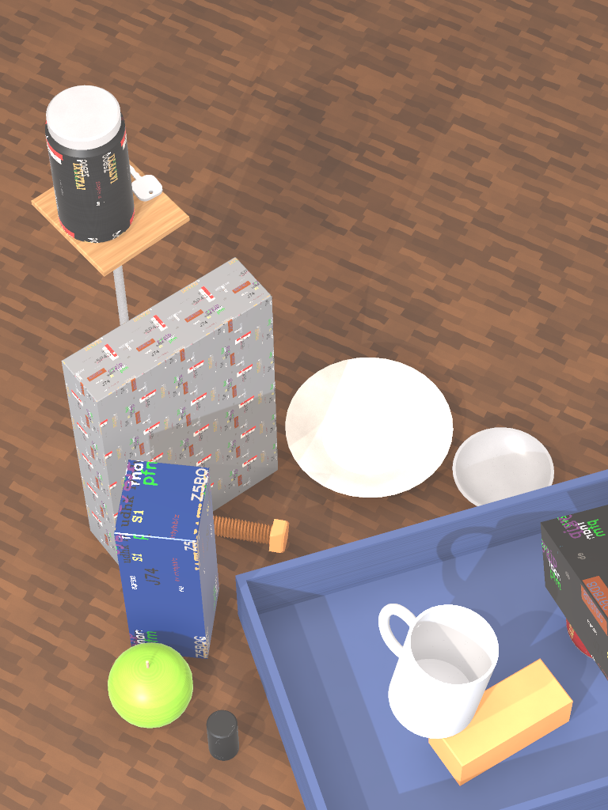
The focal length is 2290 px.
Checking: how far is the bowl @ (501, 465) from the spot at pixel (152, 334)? 0.43 meters
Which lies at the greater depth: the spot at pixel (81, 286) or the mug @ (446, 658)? the spot at pixel (81, 286)
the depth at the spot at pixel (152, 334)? 1.99 meters
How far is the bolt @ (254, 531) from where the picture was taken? 2.19 meters
